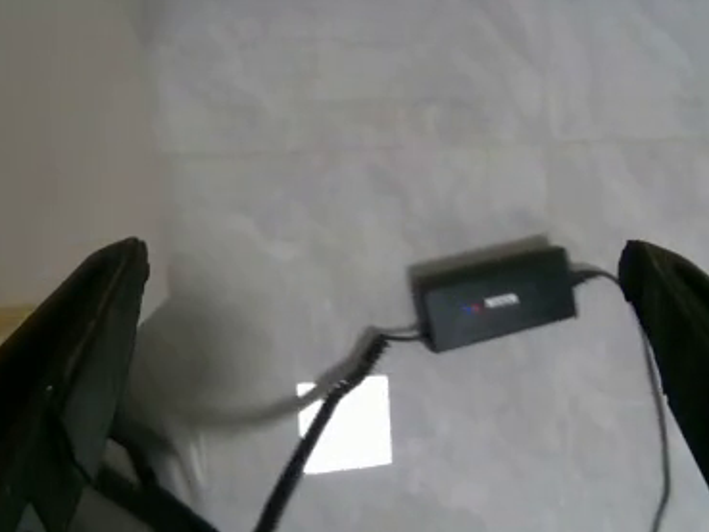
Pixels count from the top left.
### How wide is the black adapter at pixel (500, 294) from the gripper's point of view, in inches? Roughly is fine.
Roughly 4 in

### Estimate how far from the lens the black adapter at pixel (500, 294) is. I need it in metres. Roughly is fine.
Roughly 0.79 m

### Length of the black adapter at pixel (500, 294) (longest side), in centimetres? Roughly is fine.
Roughly 20 cm

